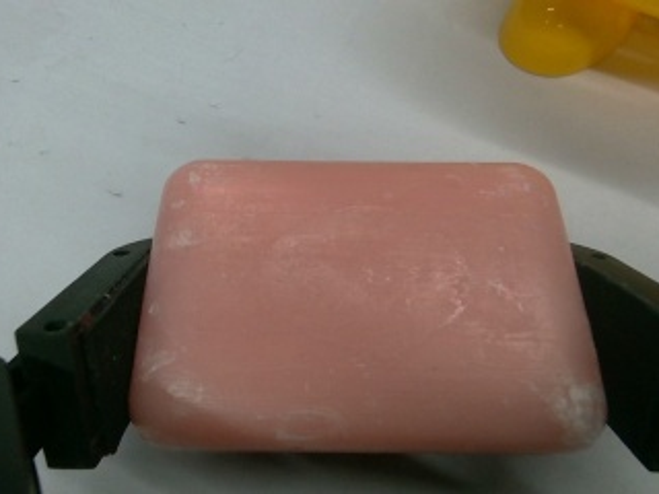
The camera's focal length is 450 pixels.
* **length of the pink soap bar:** 0.07 m
